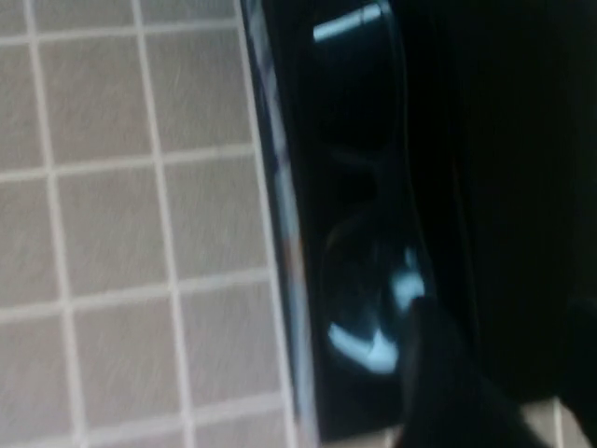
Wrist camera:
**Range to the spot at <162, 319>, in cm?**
Around 21.6 cm.

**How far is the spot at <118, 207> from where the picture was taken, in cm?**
Around 21.3 cm.

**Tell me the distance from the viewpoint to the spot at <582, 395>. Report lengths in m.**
Around 0.113 m.

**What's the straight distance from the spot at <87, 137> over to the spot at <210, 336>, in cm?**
Around 8.9 cm.

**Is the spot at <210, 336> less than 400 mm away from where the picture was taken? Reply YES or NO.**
YES.

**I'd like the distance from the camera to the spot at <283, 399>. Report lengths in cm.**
Around 22.3 cm.

